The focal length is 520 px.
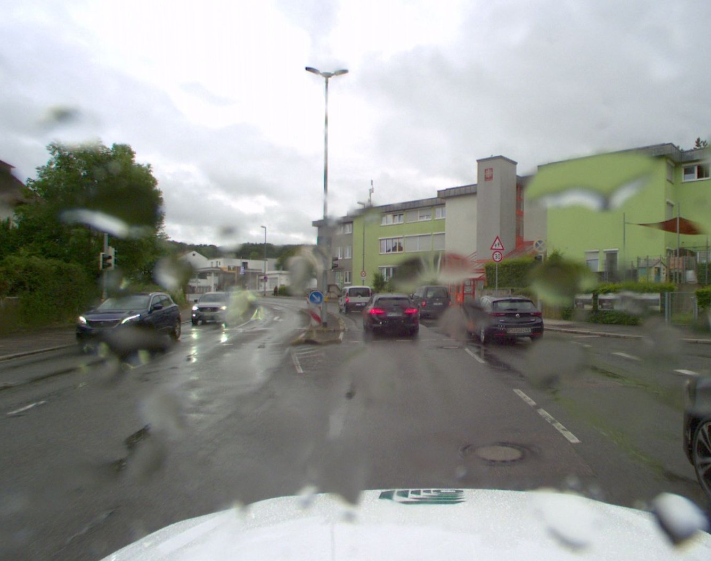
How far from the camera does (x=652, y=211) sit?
3336 centimetres

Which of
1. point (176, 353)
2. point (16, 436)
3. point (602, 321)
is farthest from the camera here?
point (602, 321)

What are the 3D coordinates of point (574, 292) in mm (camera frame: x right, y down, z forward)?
(10144, 540, 22624)

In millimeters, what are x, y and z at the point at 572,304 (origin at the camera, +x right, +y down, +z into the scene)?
(10084, 1112, 22708)

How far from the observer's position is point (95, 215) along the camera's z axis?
24640mm

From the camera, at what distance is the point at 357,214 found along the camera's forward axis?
62.2 metres

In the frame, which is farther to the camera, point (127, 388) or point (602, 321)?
point (602, 321)

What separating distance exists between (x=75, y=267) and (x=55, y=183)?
15.9 ft

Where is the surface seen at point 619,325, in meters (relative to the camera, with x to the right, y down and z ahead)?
(10.21, 1.69, 18.73)

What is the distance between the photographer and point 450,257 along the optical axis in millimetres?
49191

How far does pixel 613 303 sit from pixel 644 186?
59.1ft

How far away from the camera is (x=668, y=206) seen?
32.9 m

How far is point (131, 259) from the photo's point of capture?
25.6 m

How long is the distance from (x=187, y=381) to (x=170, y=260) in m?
40.6

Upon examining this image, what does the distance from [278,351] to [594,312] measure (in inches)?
565

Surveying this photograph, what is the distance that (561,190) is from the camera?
3827 centimetres

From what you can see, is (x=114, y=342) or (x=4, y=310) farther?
(x=4, y=310)

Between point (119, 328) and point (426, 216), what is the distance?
42940 millimetres

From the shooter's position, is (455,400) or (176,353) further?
(176,353)

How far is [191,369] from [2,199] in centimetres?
2330

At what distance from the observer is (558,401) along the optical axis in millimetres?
7014

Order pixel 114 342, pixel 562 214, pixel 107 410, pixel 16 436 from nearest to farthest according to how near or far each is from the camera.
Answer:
1. pixel 16 436
2. pixel 107 410
3. pixel 114 342
4. pixel 562 214

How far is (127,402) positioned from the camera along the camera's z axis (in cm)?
775
